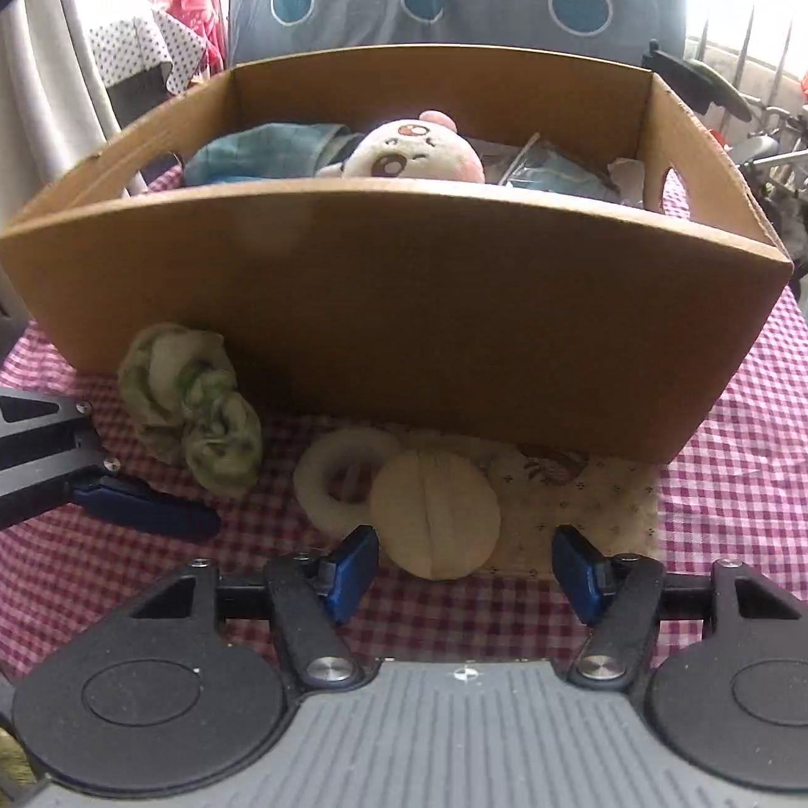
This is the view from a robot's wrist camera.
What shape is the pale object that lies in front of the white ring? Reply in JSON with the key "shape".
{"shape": "round"}
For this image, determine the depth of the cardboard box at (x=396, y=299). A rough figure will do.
Around 15 centimeters
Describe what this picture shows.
A robot gripper with blue-tipped fingers is in front of an open cardboard box holding a plush toy and other items, with a green and white scrunchie-like item and pale round objects on a checked cloth.
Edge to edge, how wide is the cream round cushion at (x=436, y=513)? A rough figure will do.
Around 5 centimeters
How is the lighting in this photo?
Bright light comes from behind the scene, leaving the side of the box nearest the camera in shadow.
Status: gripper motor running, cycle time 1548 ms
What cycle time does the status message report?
The reported cycle time is 1548 ms.
